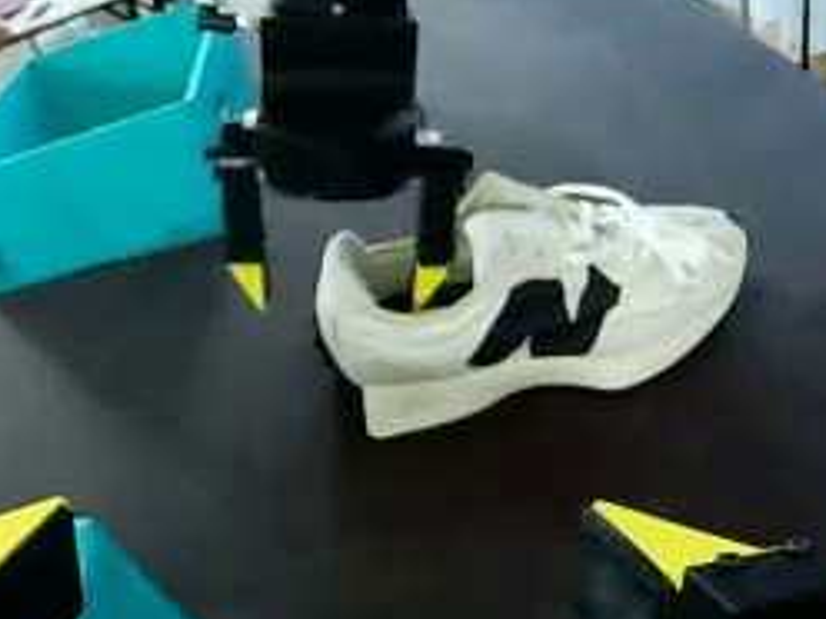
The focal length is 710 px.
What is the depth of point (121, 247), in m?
0.667
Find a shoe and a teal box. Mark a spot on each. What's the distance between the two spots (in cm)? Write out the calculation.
Shoe: pixel (587, 287), depth ≈ 39.2 cm
Teal box: pixel (84, 171), depth ≈ 61.4 cm
Difference in the image plane ≈ 38.6 cm
Depth difference = 61.4 − 39.2 = 22.2 cm
Distance = √(difference in the image plane² + depth difference²) = √(38.6² + 22.2²) = 44.5 cm
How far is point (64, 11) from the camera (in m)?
2.152
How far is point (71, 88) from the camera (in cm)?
93.6
